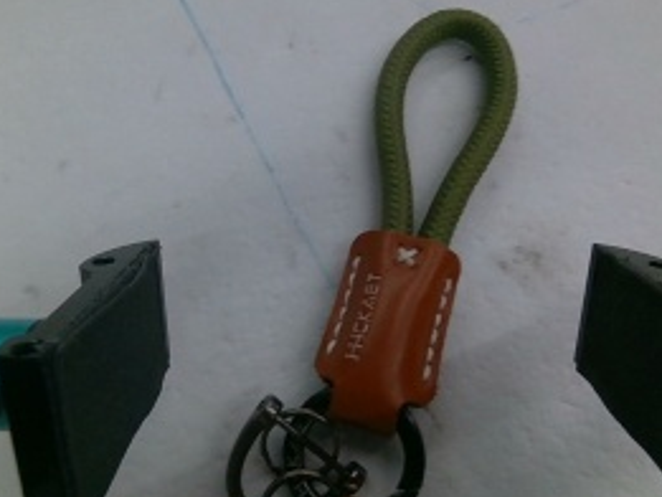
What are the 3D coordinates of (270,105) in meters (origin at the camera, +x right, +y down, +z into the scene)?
(-0.015, -0.036, 0.138)

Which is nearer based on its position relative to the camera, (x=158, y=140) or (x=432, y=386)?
(x=432, y=386)

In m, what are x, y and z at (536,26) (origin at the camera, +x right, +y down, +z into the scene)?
(0.055, -0.059, 0.147)

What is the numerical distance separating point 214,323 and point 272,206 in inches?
1.19

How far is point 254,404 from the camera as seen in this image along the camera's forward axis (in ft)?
0.384

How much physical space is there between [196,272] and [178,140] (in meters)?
0.034

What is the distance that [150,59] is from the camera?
0.465 ft

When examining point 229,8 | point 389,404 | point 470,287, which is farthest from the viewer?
point 229,8

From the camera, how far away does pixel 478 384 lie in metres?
0.119

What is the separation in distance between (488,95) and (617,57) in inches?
1.55

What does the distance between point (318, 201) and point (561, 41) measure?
0.258 ft

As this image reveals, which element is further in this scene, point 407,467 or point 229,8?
point 229,8

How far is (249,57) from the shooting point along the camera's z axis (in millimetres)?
142

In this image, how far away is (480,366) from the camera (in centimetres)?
12.1

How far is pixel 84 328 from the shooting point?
2.70 inches

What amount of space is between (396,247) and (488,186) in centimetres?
3.4

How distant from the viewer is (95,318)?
0.072m

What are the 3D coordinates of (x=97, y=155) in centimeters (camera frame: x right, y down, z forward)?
(-5.7, -2.3, 13.3)

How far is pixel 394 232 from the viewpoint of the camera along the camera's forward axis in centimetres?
11.6

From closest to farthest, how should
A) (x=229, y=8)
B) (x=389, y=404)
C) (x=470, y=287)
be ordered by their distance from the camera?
(x=389, y=404) → (x=470, y=287) → (x=229, y=8)

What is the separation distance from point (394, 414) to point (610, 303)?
1.69 inches

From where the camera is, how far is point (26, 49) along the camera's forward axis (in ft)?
0.466

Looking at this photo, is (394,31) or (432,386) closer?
(432,386)
